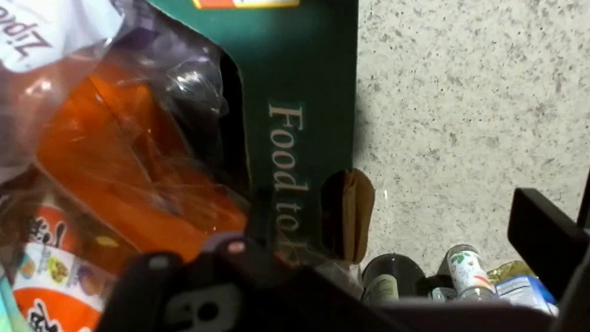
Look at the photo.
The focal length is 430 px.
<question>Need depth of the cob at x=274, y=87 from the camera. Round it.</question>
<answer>I'd need a view that shows the cob, and this one doesn't.</answer>
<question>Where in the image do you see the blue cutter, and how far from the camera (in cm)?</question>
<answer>This image doesn't seem to have a blue cutter in it.</answer>
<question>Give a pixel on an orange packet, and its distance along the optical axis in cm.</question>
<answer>x=123, y=172, 25 cm</answer>
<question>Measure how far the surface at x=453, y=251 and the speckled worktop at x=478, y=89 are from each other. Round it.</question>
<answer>24 cm</answer>
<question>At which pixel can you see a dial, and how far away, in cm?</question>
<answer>I can't spot any dial.</answer>
